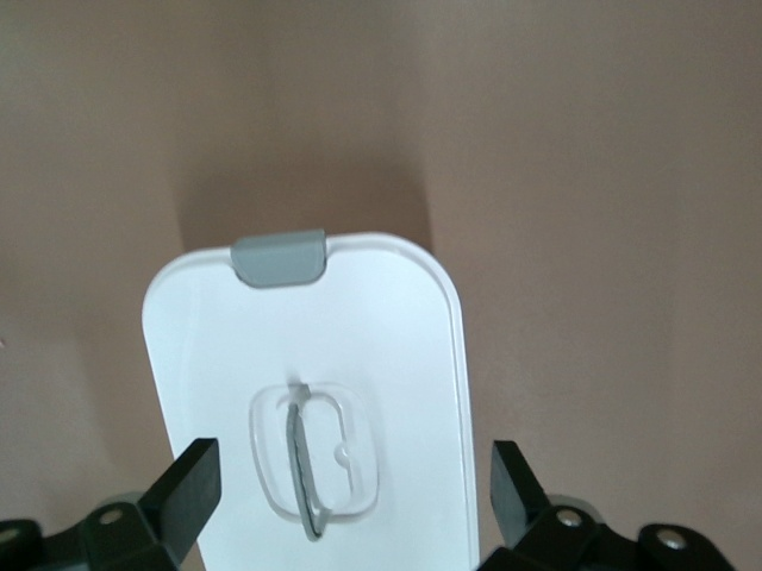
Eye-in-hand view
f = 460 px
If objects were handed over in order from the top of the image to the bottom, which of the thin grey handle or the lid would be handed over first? the lid
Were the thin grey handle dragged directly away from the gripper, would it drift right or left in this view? left
